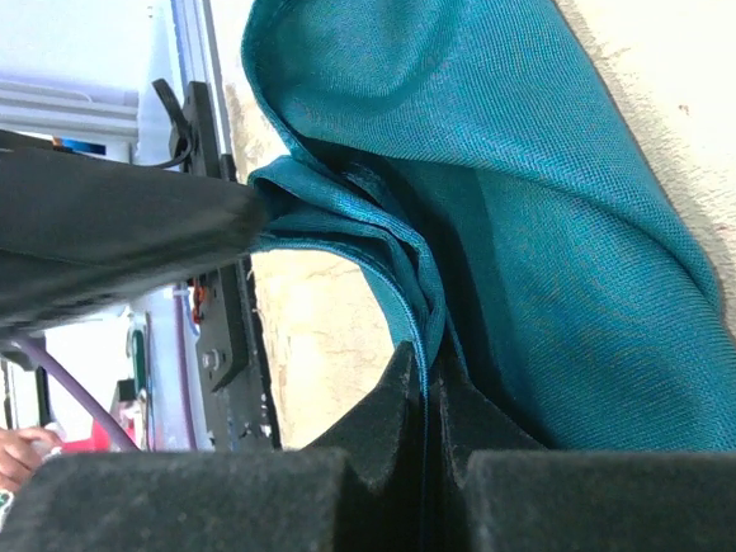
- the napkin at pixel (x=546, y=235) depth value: 4.1 inches.
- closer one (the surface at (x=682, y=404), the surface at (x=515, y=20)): The surface at (x=682, y=404).
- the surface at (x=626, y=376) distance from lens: 3.6 inches.
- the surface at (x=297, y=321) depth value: 10.2 inches.
